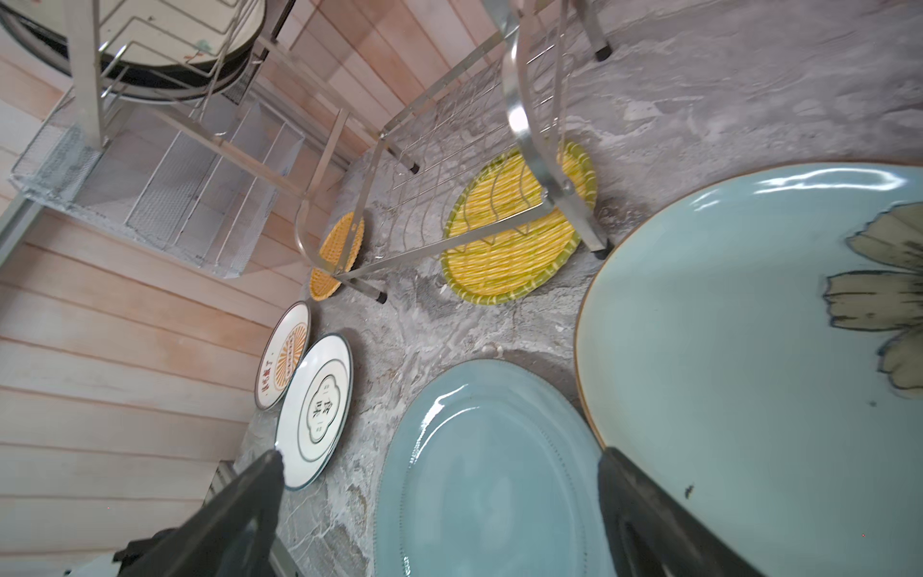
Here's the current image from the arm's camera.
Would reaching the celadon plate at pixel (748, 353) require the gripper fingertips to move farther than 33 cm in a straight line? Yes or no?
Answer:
No
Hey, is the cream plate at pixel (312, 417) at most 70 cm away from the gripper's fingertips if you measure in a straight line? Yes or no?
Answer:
Yes
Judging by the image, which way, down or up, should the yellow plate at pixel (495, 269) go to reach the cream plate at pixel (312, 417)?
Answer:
down
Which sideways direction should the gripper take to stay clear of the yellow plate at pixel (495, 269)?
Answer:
left
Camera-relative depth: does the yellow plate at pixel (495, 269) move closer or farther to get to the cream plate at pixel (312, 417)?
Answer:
farther
